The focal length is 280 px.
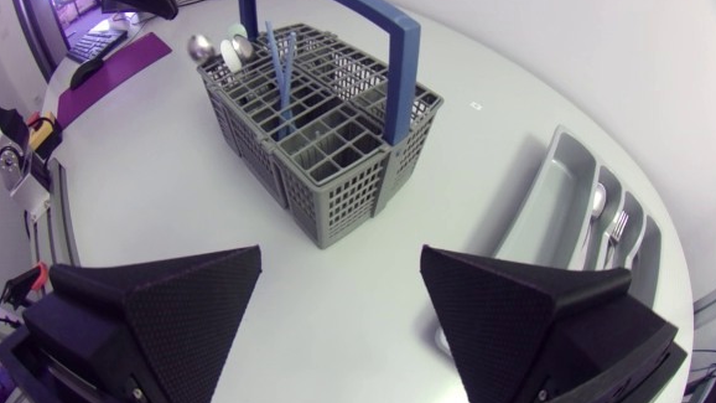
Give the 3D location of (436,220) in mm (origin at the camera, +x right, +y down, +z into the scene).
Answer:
(88, 22, 308)

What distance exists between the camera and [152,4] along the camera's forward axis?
14.9cm

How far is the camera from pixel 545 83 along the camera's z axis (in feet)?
1.665

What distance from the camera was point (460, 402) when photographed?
207 mm

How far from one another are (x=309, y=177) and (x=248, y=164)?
16.0cm

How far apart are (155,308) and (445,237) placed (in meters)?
0.288

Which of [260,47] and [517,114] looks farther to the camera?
[517,114]

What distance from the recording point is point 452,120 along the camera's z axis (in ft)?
1.304

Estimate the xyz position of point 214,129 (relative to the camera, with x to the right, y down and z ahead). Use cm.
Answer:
(-20.3, -10.0, 35.5)

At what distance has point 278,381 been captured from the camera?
210mm

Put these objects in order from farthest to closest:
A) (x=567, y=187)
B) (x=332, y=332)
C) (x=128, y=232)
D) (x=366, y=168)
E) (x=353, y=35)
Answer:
1. (x=353, y=35)
2. (x=567, y=187)
3. (x=128, y=232)
4. (x=332, y=332)
5. (x=366, y=168)

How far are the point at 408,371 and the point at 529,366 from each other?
213 millimetres

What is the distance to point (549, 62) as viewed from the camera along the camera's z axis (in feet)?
1.576

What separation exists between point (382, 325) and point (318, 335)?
0.193 ft

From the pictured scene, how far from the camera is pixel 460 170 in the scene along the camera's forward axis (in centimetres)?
34.7

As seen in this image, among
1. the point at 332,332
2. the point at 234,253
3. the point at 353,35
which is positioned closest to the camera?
the point at 234,253

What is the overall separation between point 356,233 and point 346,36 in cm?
43.4

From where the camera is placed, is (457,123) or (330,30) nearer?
(457,123)

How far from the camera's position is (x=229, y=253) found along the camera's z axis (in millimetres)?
86

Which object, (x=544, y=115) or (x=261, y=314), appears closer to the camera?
(x=261, y=314)

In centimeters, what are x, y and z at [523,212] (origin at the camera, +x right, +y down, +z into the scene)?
(17.5, 1.5, 26.2)

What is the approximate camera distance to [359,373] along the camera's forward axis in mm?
221

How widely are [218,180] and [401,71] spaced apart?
260 millimetres
